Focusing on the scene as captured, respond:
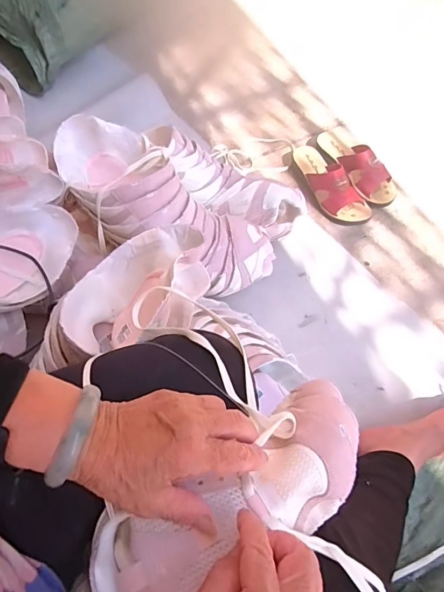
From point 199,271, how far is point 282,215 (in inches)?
14.25

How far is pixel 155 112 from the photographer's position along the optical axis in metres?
1.00

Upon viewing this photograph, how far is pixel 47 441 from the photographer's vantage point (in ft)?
0.86

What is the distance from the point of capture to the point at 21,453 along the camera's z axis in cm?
26.2

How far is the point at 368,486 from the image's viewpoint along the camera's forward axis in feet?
1.70

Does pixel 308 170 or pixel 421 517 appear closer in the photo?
pixel 421 517

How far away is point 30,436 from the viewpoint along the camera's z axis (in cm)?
25.9

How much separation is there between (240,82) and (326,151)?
30.7cm

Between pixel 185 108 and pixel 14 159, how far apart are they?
19.79 inches

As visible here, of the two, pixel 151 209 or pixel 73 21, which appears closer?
pixel 151 209

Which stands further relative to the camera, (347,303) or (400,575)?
(347,303)

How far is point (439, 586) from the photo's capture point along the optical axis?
0.61 metres

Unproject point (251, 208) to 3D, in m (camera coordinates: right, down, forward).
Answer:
(0.055, -0.161, 0.767)

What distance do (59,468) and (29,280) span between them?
0.45 meters

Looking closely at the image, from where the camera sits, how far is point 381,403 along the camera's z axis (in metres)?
0.74

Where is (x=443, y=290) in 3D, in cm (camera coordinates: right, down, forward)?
(43.8, -1.1, 83.1)

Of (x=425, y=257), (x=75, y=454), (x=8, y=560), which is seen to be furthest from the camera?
(x=425, y=257)

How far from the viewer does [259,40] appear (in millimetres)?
1136

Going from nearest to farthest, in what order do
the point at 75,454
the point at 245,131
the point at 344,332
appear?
the point at 75,454
the point at 344,332
the point at 245,131

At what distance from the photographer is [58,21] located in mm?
933

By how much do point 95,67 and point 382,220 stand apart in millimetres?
789

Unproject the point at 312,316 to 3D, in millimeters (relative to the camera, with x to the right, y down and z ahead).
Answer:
(173, 38, 802)

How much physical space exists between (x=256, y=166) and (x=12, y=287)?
587mm
